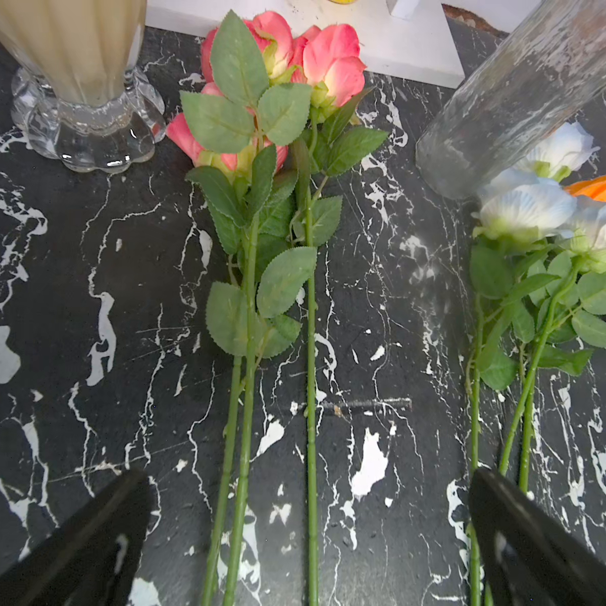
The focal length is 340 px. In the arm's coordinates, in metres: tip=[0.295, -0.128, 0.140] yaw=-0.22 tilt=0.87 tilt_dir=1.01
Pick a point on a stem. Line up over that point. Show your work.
Stem: pixel (238, 358)
Spot straight below the gripper: (239, 453)
Gap right in the image ≈ -0.006 m
Gap up in the image ≈ 0.051 m
Image right, in the arm's axes = (cos(yaw), sin(yaw)) = (cos(-0.22), sin(-0.22)) = (0.976, -0.218)
Image up, in the arm's axes = (-sin(yaw), cos(yaw)) = (0.218, 0.976)
Move = gap right · image right + gap up · image up = -0.006 · (0.976, -0.218) + 0.051 · (0.218, 0.976) = (0.005, 0.051) m
New position = tip + move = (0.295, -0.128) + (0.005, 0.051) = (0.300, -0.077) m
Distance to move = √(0.005² + 0.051²) = 0.051 m
Lined up before moving (within 0.02 m)? 0.051 ≥ 0.02, so no
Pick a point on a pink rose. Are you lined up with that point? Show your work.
Pink rose: pixel (325, 51)
Spot straight below the gripper: (239, 453)
Gap right in the image ≈ 0.041 m
Gap up in the image ≈ 0.271 m
Image right, in the arm's axes = (cos(yaw), sin(yaw)) = (cos(-0.22), sin(-0.22)) = (0.976, -0.218)
Image up, in the arm's axes = (-sin(yaw), cos(yaw)) = (0.218, 0.976)
Move = gap right · image right + gap up · image up = 0.041 · (0.976, -0.218) + 0.271 · (0.218, 0.976) = (0.099, 0.256) m
New position = tip + move = (0.295, -0.128) + (0.099, 0.256) = (0.394, 0.128) m
Distance to move = √(0.099² + 0.256²) = 0.274 m
Lined up (within 0.02 m)? 0.274 ≥ 0.02, so no
